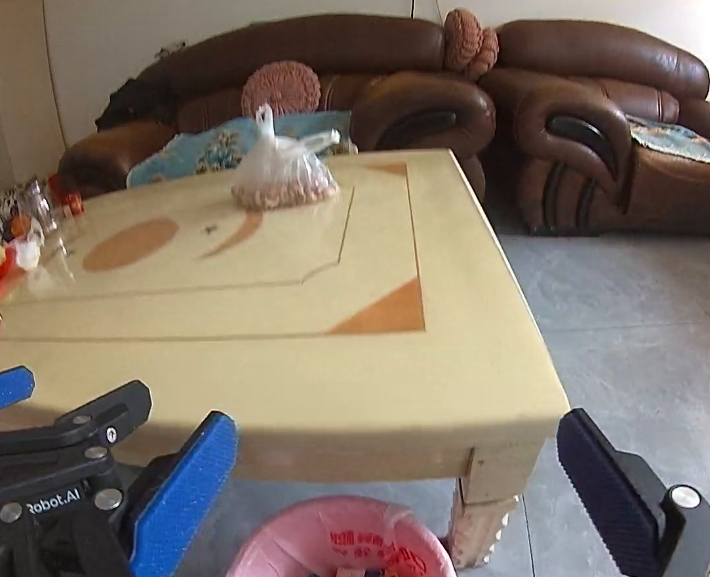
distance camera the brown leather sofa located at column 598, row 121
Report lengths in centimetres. ~117.2 centimetres
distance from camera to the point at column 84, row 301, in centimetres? ~54.0 centimetres
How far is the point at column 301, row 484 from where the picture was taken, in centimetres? ~75.9 centimetres
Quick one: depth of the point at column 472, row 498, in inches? ~15.5 inches
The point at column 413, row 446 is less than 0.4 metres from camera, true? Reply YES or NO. YES
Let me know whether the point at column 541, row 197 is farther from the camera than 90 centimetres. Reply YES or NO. YES
